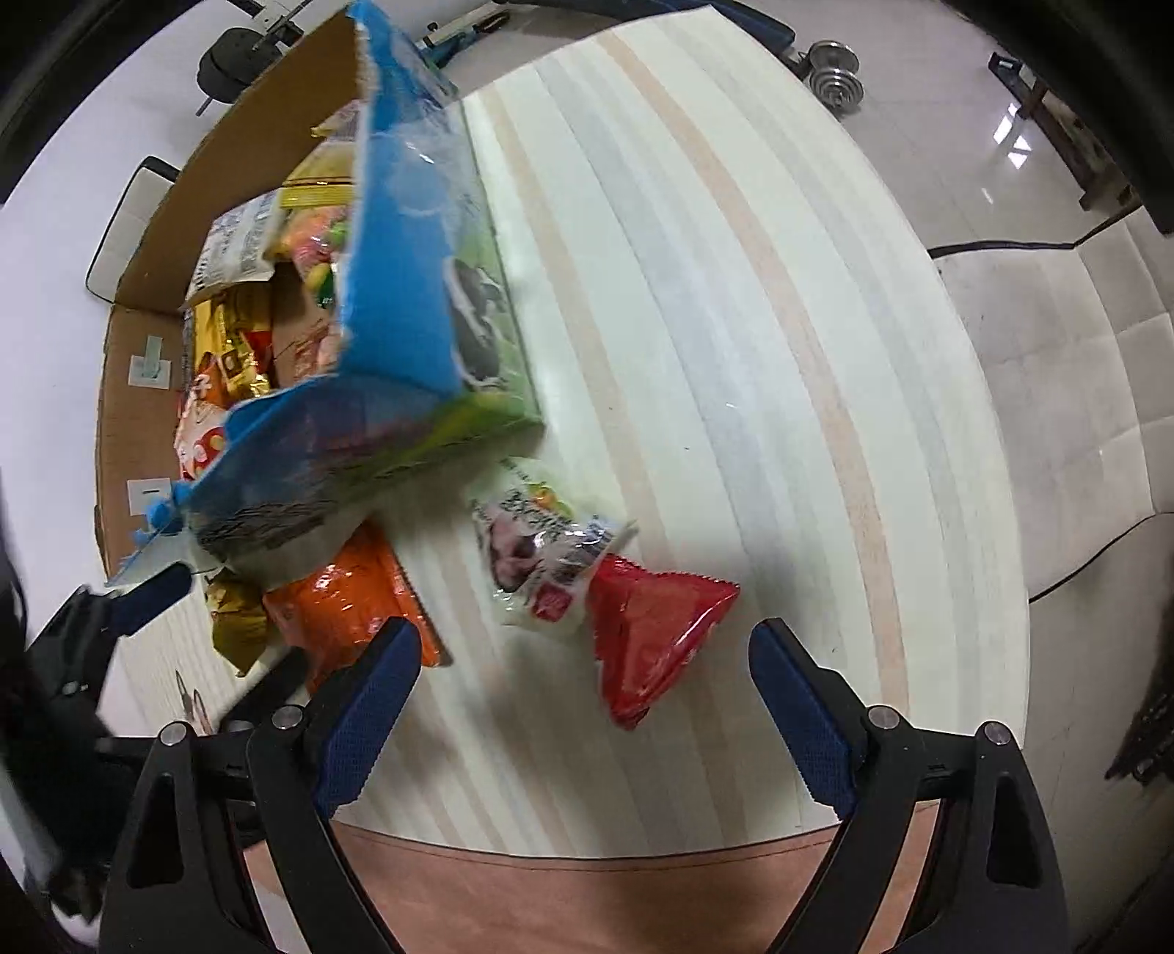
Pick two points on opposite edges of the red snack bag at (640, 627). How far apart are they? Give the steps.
True size: about 4.7 cm
Edges: (589, 590), (687, 662)
Apparent size = sqrt((687 - 589)^2 + (662 - 590)^2) = 122 px
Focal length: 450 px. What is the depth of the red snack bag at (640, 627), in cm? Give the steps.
Distance from the camera = focal length * true size / apparent size = 450 * 4.7 / 122 = 17.3 cm
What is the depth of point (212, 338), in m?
0.209
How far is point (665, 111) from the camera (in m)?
0.162
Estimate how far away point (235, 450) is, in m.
0.095
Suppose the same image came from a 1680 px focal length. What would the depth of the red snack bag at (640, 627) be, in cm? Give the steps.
Distance from the camera = focal length * true size / apparent size = 1680 * 4.7 / 122 = 64.7 cm
